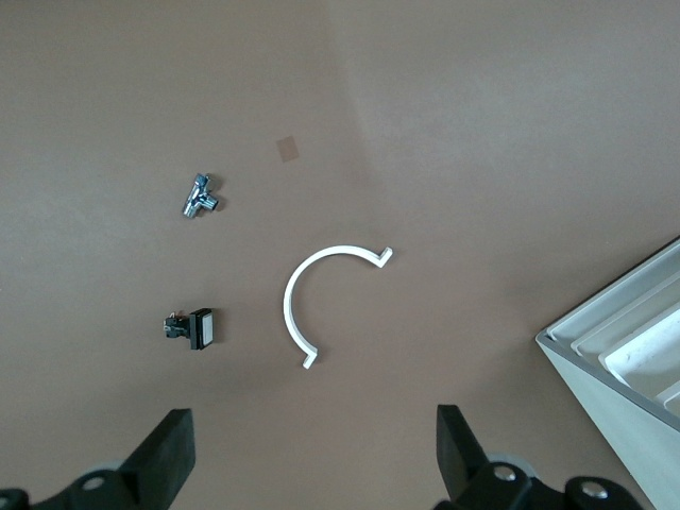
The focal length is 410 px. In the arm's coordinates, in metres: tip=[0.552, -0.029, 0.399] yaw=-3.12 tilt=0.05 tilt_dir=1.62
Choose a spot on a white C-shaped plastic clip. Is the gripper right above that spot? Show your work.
White C-shaped plastic clip: pixel (336, 250)
Spot straight below the gripper: (335, 266)
Offset right in the image ≈ 0.001 m
Offset up in the image ≈ 0.022 m
Image right, in the arm's axes = (cos(yaw), sin(yaw)) = (cos(-3.12), sin(-3.12)) = (-1.000, -0.022)
Image up, in the arm's axes = (-sin(yaw), cos(yaw)) = (0.022, -1.000)
Move = offset right * image right + offset up * image up = 0.001 * (-1.000, -0.022) + 0.022 * (0.022, -1.000) = (-0.001, -0.022) m
New position = tip + move = (0.552, -0.029) + (-0.001, -0.022) = (0.551, -0.051) m
Length of the move = sqrt((-0.001)^2 + (-0.022)^2) = 0.022 m
Lined up (within 0.02 m)? 0.022 >= 0.02, so no
